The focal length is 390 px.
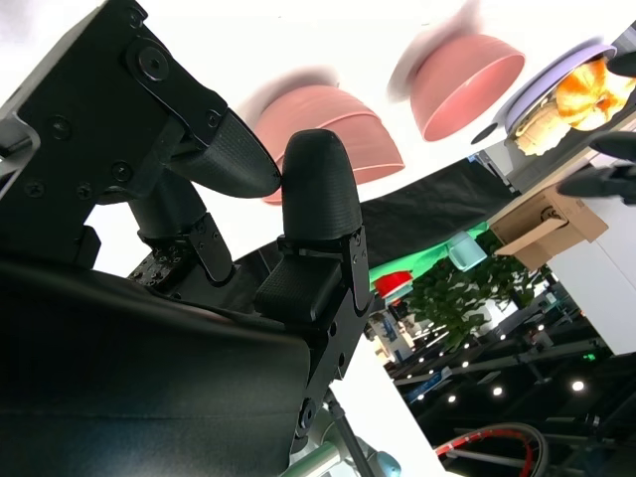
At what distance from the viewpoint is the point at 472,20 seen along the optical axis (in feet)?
1.264

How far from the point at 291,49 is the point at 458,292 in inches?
146.63

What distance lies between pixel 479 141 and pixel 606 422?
12.457ft

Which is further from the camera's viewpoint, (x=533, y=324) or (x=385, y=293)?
(x=533, y=324)

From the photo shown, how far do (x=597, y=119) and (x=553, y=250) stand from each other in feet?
5.075

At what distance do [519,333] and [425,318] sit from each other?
1.934m

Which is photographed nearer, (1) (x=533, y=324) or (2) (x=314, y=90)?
(2) (x=314, y=90)

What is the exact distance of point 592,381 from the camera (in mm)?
3909

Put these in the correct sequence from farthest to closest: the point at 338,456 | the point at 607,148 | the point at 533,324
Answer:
the point at 533,324, the point at 338,456, the point at 607,148

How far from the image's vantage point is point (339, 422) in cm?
98.2

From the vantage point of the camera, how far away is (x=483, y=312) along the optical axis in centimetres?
413.1

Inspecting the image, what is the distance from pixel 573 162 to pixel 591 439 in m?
2.905

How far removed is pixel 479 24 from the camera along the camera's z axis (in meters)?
0.398

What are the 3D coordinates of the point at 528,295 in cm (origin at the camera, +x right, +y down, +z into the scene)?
(206.6, 54.4, 388.0)

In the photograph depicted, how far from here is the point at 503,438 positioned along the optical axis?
4.211 meters

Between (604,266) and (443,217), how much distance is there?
155.4cm

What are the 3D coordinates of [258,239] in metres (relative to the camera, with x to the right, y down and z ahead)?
(-0.091, -0.002, 0.577)

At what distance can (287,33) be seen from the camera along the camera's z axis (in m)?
0.264

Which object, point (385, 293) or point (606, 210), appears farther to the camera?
point (606, 210)

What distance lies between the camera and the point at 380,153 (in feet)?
0.997

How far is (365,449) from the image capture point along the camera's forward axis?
5.608 feet

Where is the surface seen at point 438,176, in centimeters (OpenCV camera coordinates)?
(31.0, -17.0, 102.9)

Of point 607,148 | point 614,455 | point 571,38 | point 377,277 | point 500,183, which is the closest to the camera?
point 607,148
